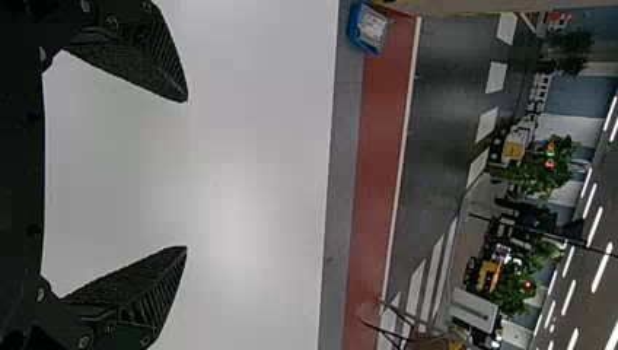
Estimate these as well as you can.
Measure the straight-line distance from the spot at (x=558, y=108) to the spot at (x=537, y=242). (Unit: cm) About 518.0 cm apart.
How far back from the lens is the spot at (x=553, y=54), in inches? It's about 431.8 in away.
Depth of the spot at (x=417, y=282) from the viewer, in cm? Roughly 457.2 cm.
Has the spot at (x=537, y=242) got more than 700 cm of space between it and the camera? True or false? True
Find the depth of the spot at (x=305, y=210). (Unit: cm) The camera is 48.1 cm from the spot at (x=305, y=210).
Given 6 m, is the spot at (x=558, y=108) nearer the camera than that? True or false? False
